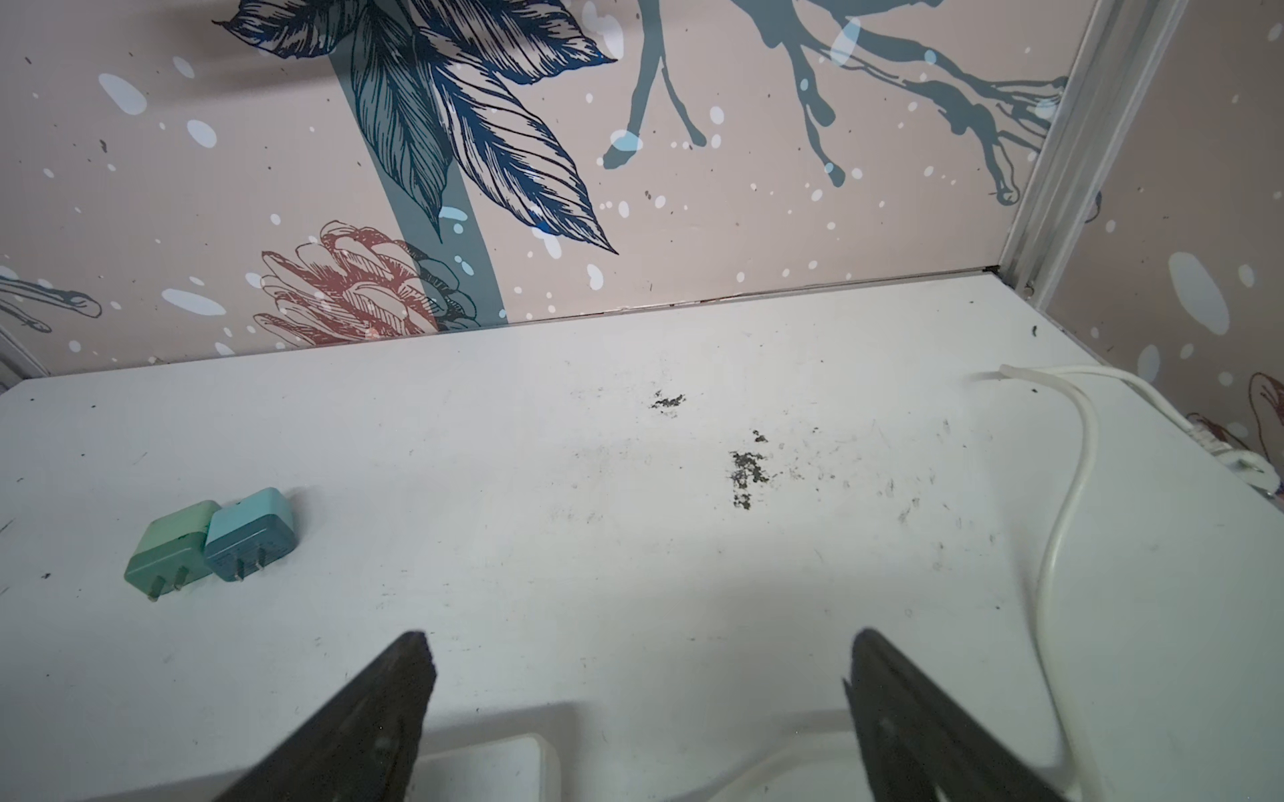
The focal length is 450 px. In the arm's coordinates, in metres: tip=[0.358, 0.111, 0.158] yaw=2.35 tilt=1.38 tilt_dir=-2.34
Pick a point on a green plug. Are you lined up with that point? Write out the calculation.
Green plug: pixel (167, 563)
Spot straight below the gripper: below the picture
Gap right in the picture ≈ -0.316 m
Gap up in the picture ≈ 0.122 m
Picture right, in the arm's axes = (cos(yaw), sin(yaw)) = (cos(2.35), sin(2.35)) = (-0.703, 0.711)
Picture up, in the arm's axes = (-sin(yaw), cos(yaw)) = (-0.711, -0.703)
Move = gap right × picture right + gap up × picture up = -0.316 × (-0.703, 0.711) + 0.122 × (-0.711, -0.703) = (0.135, -0.310) m
New position = tip + move = (0.358, 0.111) + (0.135, -0.310) = (0.493, -0.199) m
Distance to move = √(0.135² + (-0.310)²) = 0.338 m
Lined up (within 0.02 m)? 0.338 ≥ 0.02, so no
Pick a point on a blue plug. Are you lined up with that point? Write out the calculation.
Blue plug: pixel (251, 539)
Spot straight below the gripper: below the picture
Gap right in the picture ≈ -0.264 m
Gap up in the picture ≈ 0.133 m
Picture right, in the arm's axes = (cos(yaw), sin(yaw)) = (cos(2.35), sin(2.35)) = (-0.703, 0.711)
Picture up, in the arm's axes = (-sin(yaw), cos(yaw)) = (-0.711, -0.703)
Move = gap right × picture right + gap up × picture up = -0.264 × (-0.703, 0.711) + 0.133 × (-0.711, -0.703) = (0.091, -0.281) m
New position = tip + move = (0.358, 0.111) + (0.091, -0.281) = (0.449, -0.170) m
Distance to move = √(0.091² + (-0.281)²) = 0.295 m
Lined up (within 0.02 m)? 0.295 ≥ 0.02, so no
